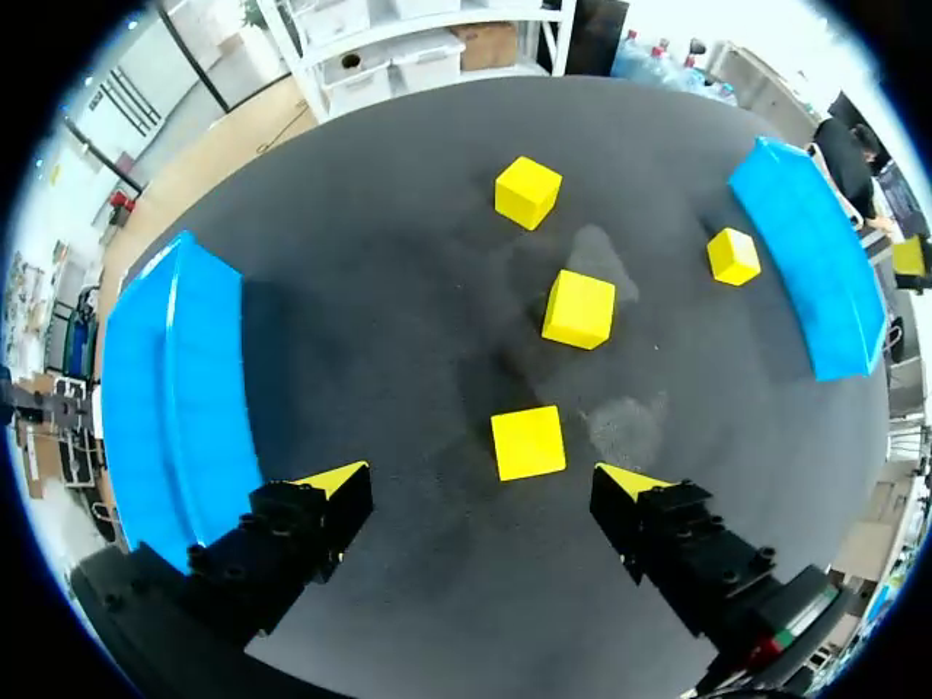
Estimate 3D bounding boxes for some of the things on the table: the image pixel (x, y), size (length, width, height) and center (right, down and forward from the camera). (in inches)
1. yellow cube: [580, 310], [1.4, 1.4, 1.1], [2.3, -0.7, 6.1] in
2. yellow cube: [527, 191], [1.3, 1.3, 1.2], [1.5, -3.8, 6.8] in

